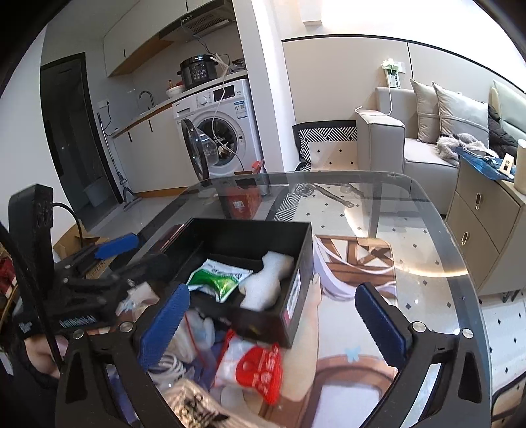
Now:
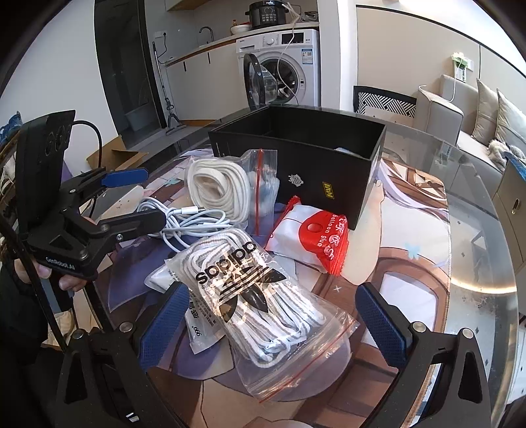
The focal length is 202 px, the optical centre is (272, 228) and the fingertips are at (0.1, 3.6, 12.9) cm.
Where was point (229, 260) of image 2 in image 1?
[187, 408]
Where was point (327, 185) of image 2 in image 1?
[251, 328]
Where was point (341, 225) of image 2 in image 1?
[271, 361]
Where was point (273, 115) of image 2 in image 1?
[198, 232]
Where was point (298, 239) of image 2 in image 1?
[235, 380]
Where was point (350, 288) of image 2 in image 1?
[291, 404]
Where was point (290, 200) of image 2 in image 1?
[227, 333]
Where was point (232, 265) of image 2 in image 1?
[189, 412]
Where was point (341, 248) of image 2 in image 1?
[275, 378]
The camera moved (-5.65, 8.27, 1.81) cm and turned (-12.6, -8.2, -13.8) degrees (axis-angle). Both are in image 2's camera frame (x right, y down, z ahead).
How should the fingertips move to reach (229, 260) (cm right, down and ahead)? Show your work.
Same point in image 1: (187, 408)
Lens distortion: too large to triangulate
Estimated depth ~ 12.7 cm
Right of the camera = (x - centre x) * depth / focal length = (229 - 272) * 12.7 / 202 = -2.7 cm
Down from the camera = (y - centre y) * depth / focal length = (260 - 228) * 12.7 / 202 = 2.0 cm
From the fingertips = (right, down, depth) - fingertips = (-2.7, 2.0, 12.7) - (0.1, 3.6, 12.9) = (-2.8, -1.6, -0.2) cm
Between the fingers? maybe
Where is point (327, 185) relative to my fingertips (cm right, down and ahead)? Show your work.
Same point in image 1: (251, 328)
Lens distortion: too large to triangulate
Estimated depth ~ 16.4 cm
Right of the camera ~ 4.7 cm
Down from the camera ~ -3.6 cm
From the fingertips = (right, down, depth) - fingertips = (4.7, -3.6, 16.4) - (0.1, 3.6, 12.9) = (4.6, -7.2, 3.5) cm
Between the fingers? no
